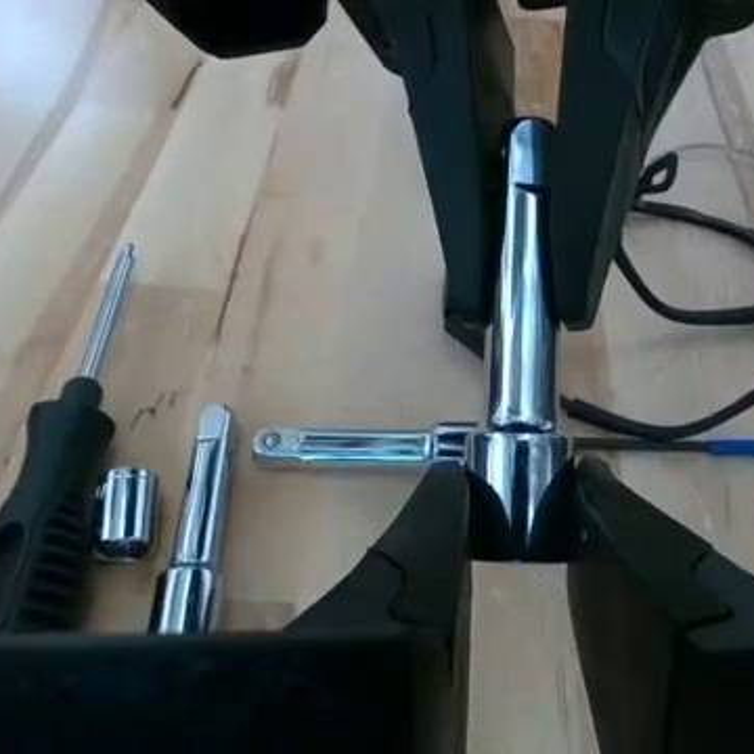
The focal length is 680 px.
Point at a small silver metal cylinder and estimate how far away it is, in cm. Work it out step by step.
Position in the image: (126, 495)
Edges: (125, 468), (125, 562)
Span in pixels = 562 − 468 = 94 px
Real span ≈ 2.4 cm
Depth = focal length × real span ÷ span in pixels = 680 × 2.4 ÷ 94 = 17.4 cm
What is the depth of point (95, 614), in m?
0.170
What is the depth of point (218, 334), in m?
0.225
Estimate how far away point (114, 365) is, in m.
0.214
